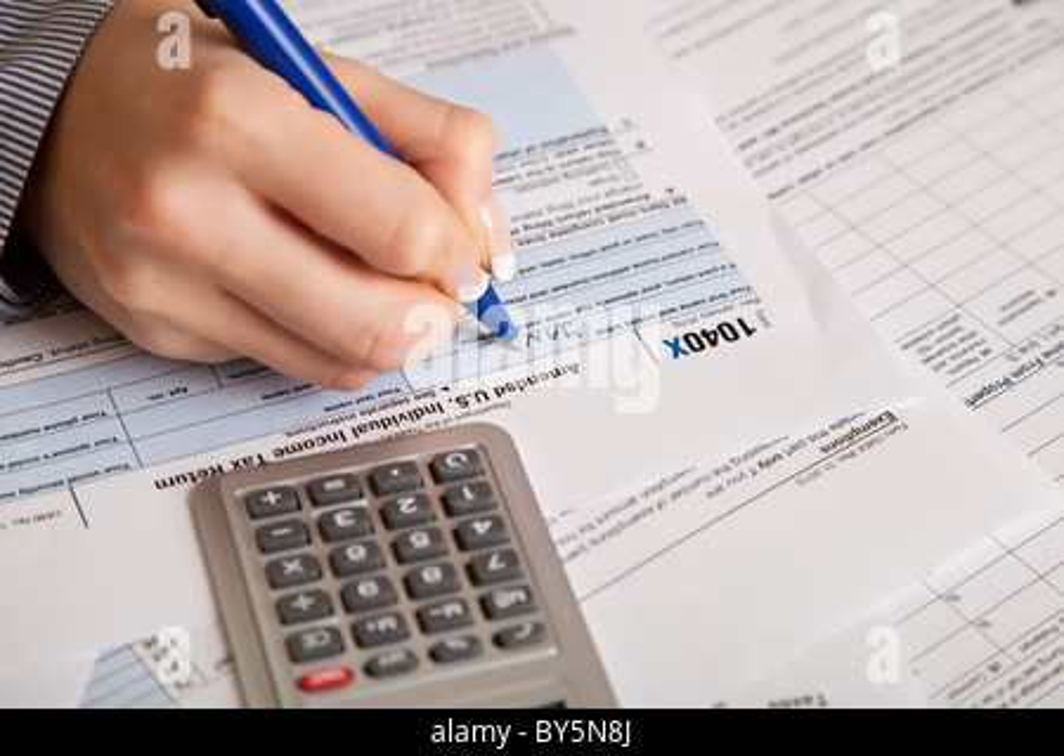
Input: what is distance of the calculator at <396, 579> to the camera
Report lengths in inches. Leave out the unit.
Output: 12.6
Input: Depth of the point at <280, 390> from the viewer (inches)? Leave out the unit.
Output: 14.2
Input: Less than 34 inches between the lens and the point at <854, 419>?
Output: yep
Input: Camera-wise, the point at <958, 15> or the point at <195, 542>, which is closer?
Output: point at <195, 542>
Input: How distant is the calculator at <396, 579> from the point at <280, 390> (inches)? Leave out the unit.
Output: 2.4
